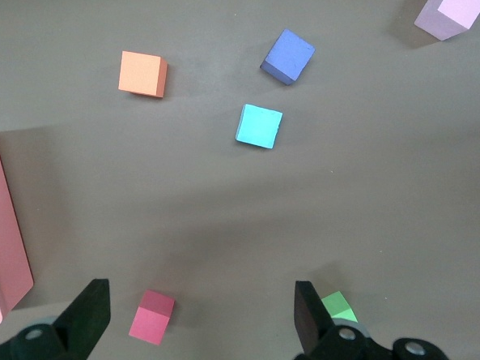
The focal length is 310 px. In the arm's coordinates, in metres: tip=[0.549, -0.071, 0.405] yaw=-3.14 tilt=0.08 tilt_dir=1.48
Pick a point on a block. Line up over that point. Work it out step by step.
Block: at (288, 57)
Going straight down, the gripper lands at: (219, 165)
Gap right in the picture ≈ 0.111 m
Gap up in the picture ≈ 0.174 m
Picture right, in the arm's axes = (cos(yaw), sin(yaw)) = (cos(-3.14), sin(-3.14)) = (-1.000, -0.002)
Picture up, in the arm's axes = (-sin(yaw), cos(yaw)) = (0.002, -1.000)
Move = gap right × picture right + gap up × picture up = 0.111 × (-1.000, -0.002) + 0.174 × (0.002, -1.000) = (-0.111, -0.174) m
Target = tip + move = (0.549, -0.071) + (-0.111, -0.174) = (0.438, -0.245) m
Length of the move = √((-0.111)² + (-0.174)²) = 0.206 m
Already lined up (within 0.02 m)? 0.206 ≥ 0.02, so no
